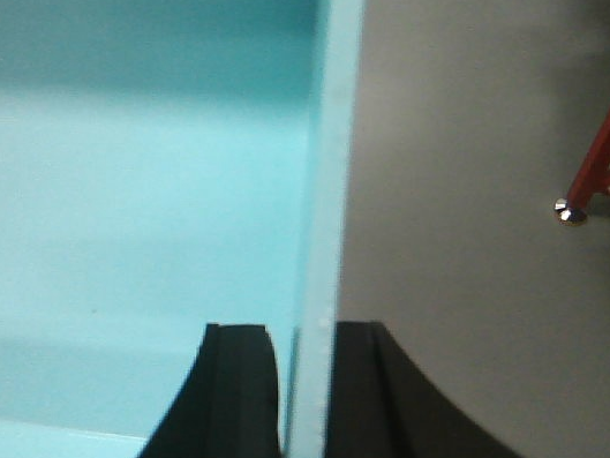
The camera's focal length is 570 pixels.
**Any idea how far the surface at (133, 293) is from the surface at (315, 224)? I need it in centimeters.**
From the surface at (133, 293) to the surface at (315, 224) it is 10.4 cm.

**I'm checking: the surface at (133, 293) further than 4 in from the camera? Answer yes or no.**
Yes

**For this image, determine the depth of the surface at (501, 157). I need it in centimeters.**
From where the picture was taken, the surface at (501, 157) is about 152.1 cm away.

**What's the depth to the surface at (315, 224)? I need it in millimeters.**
Along the camera's viewing axis, the surface at (315, 224) is 107 mm out.

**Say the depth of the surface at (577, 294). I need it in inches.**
The camera is separated from the surface at (577, 294) by 52.2 in.

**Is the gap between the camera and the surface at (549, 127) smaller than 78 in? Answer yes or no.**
Yes

